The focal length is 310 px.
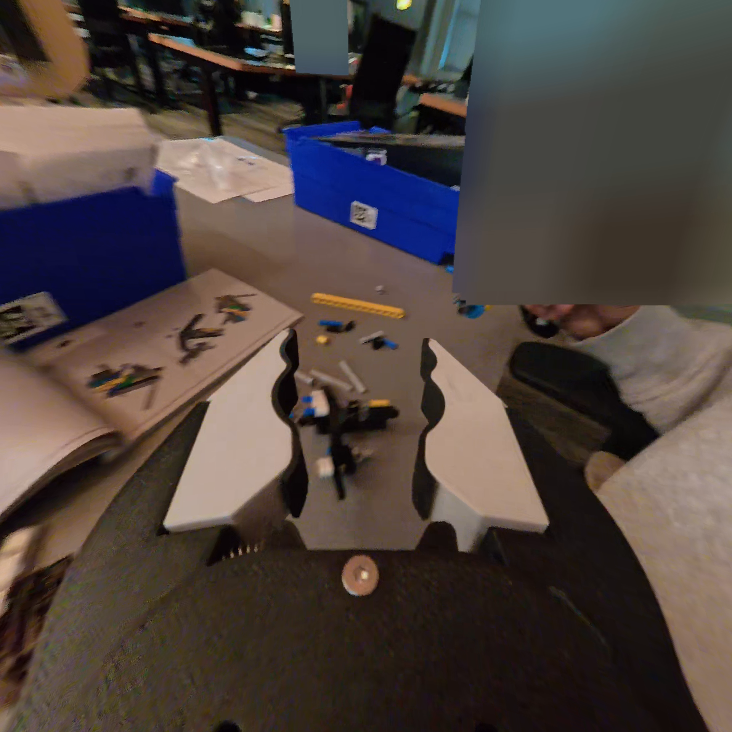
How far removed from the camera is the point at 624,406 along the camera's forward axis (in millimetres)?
310

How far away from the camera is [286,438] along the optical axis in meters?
0.080

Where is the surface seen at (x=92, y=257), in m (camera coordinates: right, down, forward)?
(-0.212, -0.084, 0.239)

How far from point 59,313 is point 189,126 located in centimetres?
401.3

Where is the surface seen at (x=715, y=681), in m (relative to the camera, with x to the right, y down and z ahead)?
(0.139, 0.125, 0.122)

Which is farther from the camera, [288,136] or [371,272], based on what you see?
[288,136]

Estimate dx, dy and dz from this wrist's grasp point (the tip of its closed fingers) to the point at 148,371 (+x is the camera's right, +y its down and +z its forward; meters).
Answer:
(-0.171, 0.019, 0.088)

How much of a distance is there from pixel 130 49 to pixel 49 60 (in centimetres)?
418.9

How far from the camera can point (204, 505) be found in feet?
0.211

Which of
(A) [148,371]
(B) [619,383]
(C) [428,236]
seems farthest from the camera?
(C) [428,236]

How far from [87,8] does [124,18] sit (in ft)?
1.306

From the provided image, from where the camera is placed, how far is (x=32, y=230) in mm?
200

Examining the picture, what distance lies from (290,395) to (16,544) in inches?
7.09

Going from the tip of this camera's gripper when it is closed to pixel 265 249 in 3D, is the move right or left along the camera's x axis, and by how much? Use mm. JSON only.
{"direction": "left", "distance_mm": 133}

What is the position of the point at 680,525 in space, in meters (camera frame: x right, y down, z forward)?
(0.168, 0.085, 0.164)

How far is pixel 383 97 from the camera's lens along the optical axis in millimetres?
2114

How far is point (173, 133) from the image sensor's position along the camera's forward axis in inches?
112.98

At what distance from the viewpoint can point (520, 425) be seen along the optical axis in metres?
0.085

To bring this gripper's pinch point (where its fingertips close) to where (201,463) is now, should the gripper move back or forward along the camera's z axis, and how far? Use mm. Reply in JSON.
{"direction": "back", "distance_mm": 80}

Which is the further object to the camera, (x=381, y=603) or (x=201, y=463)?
(x=201, y=463)

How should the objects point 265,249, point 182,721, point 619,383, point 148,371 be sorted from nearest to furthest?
1. point 182,721
2. point 148,371
3. point 619,383
4. point 265,249

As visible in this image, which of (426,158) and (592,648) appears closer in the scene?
(592,648)

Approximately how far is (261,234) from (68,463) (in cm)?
35.1

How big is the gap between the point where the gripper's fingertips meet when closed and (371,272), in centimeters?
28.0

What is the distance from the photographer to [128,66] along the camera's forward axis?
9.840 ft

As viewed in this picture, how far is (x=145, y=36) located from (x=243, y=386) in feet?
15.393

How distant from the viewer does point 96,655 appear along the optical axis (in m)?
0.045
